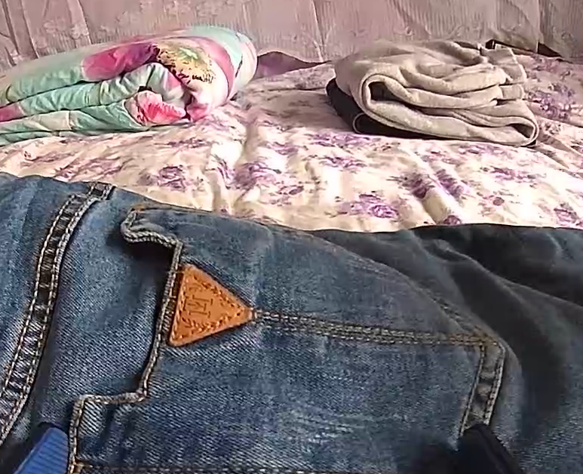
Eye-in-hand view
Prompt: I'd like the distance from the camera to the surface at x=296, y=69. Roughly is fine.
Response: 36 in

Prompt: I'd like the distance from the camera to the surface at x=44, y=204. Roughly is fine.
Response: 6 in

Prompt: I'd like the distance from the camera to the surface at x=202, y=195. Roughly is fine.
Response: 13 in

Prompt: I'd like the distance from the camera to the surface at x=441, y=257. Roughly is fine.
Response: 7 in

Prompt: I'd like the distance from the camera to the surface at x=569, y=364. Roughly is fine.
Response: 5 in

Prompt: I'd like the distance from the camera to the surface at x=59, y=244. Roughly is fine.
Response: 5 in

